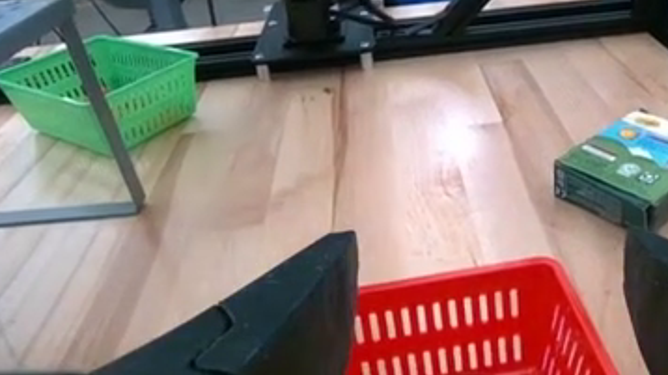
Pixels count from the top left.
The scene depth at the point at column 109, row 204 is 0.48m.
The vector from the point at column 441, row 241 to the point at column 13, row 19 has a length of 0.27m.
Looking through the camera, the point at column 538, row 269 is about 0.26m away.
The point at column 501, row 23 and the point at column 398, row 15 are 0.12m apart.
